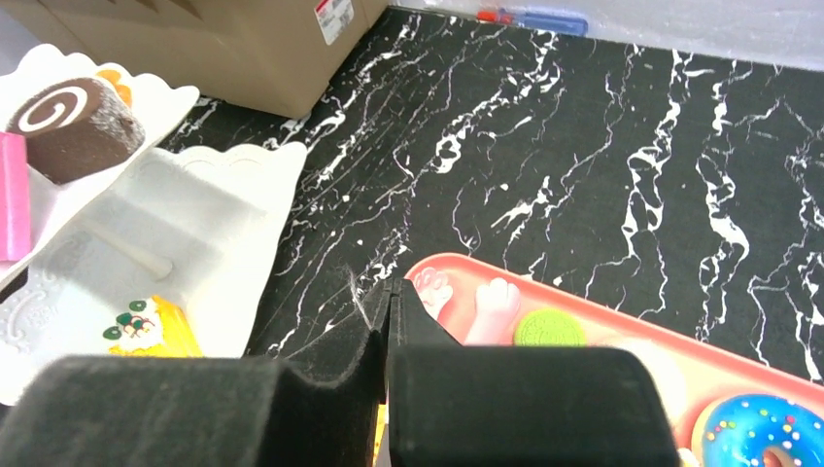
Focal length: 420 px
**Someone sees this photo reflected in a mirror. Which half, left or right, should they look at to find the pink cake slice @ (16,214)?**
Right

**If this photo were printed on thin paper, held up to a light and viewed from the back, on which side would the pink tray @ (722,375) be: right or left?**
Left

